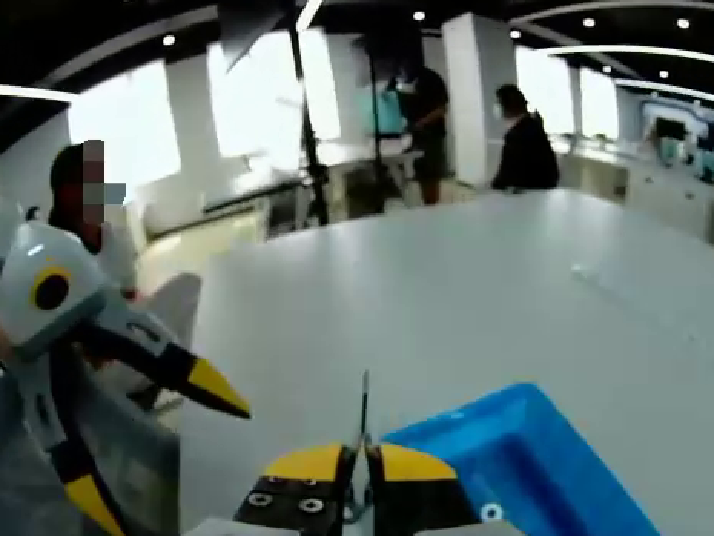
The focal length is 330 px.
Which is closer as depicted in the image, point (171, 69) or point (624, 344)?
point (624, 344)

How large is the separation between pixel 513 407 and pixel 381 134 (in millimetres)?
1882

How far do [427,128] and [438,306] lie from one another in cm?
207.6

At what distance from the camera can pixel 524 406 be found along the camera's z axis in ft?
0.667

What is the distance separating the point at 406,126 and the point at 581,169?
201.6 centimetres

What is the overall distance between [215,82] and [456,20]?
10.031ft

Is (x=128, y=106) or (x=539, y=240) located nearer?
(x=539, y=240)

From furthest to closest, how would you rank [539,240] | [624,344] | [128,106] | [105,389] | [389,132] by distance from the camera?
[128,106] > [389,132] > [539,240] > [624,344] > [105,389]

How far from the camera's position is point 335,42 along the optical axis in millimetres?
3432

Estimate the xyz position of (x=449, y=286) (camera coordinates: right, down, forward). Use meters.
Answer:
(0.131, 0.026, 0.449)

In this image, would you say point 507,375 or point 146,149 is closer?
point 507,375

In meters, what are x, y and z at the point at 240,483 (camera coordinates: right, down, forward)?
(-0.093, 0.168, 0.204)

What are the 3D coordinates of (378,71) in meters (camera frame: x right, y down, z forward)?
(0.123, -1.140, 1.636)

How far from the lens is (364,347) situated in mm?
351

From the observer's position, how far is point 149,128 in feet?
10.525

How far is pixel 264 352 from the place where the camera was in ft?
1.176

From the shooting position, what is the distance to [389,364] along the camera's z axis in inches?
12.67

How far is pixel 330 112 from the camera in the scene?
3.805 m

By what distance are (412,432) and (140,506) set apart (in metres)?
0.227

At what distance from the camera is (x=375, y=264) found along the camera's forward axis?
0.540 meters

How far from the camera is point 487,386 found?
275 millimetres

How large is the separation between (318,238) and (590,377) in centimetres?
56.3

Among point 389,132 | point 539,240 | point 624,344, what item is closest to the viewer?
point 624,344
